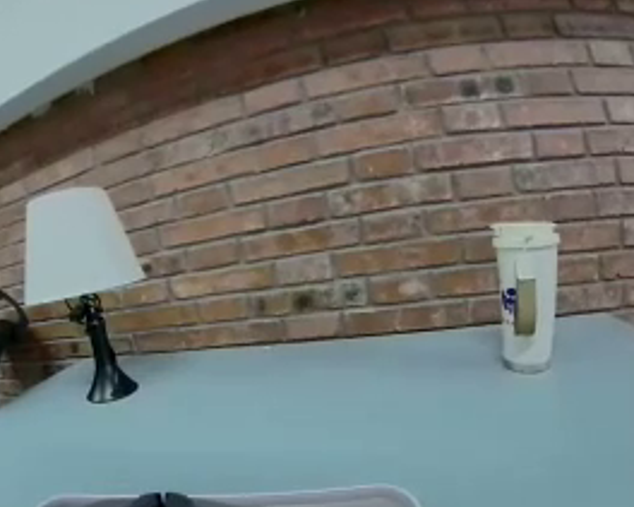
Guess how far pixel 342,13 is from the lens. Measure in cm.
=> It's about 71.8 centimetres away.
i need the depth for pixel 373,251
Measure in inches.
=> Somewhere near 29.4 inches.
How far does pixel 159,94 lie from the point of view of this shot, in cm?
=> Around 74.0 centimetres.
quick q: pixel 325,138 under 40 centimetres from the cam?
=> Nope
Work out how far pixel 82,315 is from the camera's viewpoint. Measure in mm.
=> 524 millimetres from the camera.
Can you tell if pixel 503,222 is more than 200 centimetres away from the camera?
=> Nope
